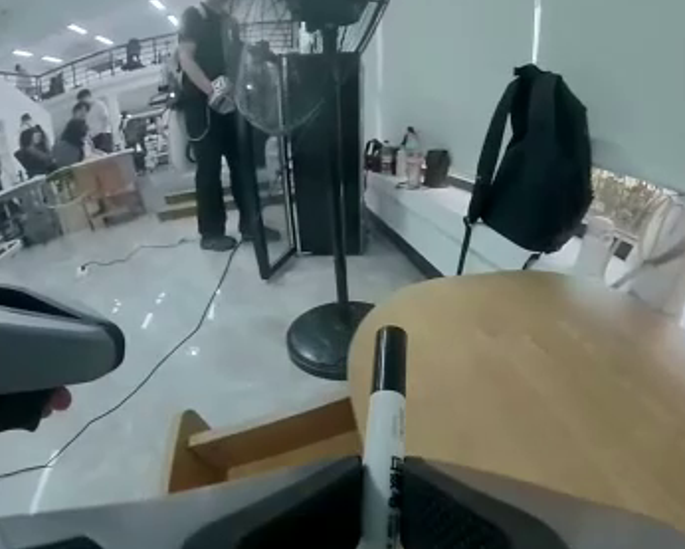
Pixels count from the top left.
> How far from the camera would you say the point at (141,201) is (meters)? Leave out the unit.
3.365
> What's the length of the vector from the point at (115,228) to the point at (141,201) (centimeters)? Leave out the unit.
53.8
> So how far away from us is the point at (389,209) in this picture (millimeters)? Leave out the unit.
1877
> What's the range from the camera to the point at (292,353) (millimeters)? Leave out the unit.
979
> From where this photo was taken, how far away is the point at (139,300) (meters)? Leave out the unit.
1.472
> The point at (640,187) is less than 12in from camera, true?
no
